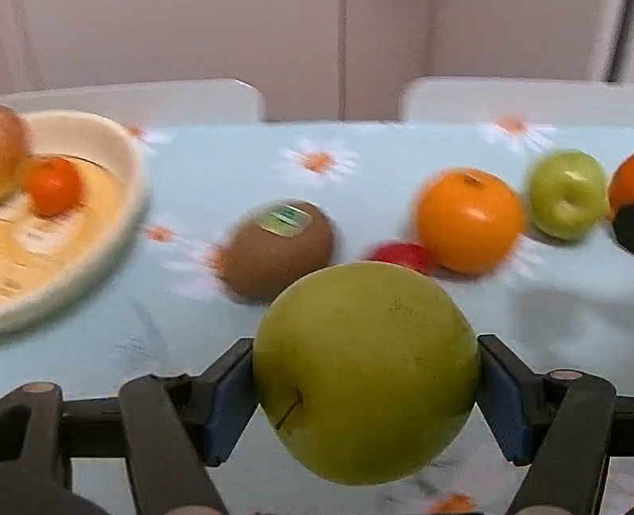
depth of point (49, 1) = 46.9in
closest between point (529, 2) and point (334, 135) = point (334, 135)
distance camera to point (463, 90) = 16.3in
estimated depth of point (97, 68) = 52.0in
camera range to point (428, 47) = 50.4in
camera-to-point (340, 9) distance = 48.4in
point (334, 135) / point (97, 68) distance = 43.8in
